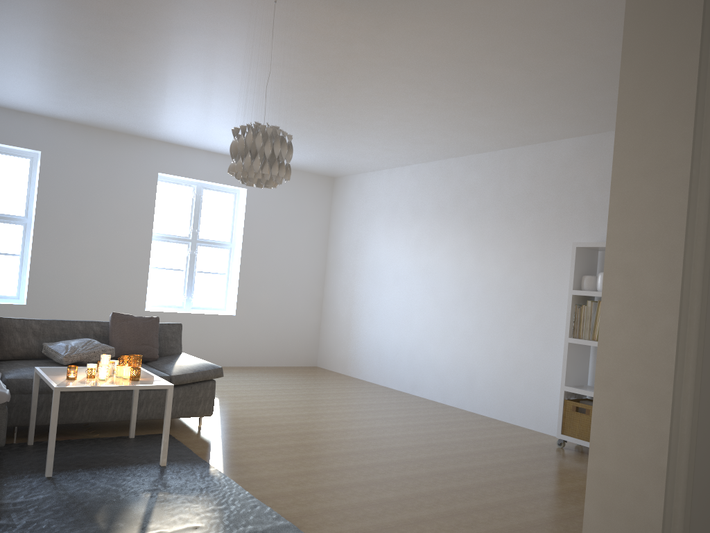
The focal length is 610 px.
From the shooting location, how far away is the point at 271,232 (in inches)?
336

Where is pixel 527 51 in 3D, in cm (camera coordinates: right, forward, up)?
(109, 389, 142)

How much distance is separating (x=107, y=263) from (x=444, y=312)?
4.00 metres

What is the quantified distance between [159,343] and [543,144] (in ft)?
13.4

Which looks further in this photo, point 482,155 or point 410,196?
point 410,196

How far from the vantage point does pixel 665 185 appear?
1.06 m

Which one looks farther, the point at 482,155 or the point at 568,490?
the point at 482,155

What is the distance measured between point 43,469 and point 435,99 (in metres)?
3.83

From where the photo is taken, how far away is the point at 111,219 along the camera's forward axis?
730cm

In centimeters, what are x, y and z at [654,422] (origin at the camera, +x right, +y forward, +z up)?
(51, 104, -25)

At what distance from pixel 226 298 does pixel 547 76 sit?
544 cm

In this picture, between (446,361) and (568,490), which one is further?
(446,361)

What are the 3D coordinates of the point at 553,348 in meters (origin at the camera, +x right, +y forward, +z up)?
(1.86, 5.76, -0.68)

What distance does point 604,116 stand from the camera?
16.7 feet

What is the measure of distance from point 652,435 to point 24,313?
7.11 meters

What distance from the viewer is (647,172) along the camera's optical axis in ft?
3.56

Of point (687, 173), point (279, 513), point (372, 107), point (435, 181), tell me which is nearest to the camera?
point (687, 173)

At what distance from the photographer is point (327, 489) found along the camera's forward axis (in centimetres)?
363

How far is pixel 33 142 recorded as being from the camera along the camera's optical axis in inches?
267

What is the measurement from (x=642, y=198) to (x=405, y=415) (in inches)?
203

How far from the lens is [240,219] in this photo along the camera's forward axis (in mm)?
8369

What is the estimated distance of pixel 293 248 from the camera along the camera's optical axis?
8.74m

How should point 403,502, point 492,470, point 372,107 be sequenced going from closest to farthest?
point 403,502 → point 492,470 → point 372,107
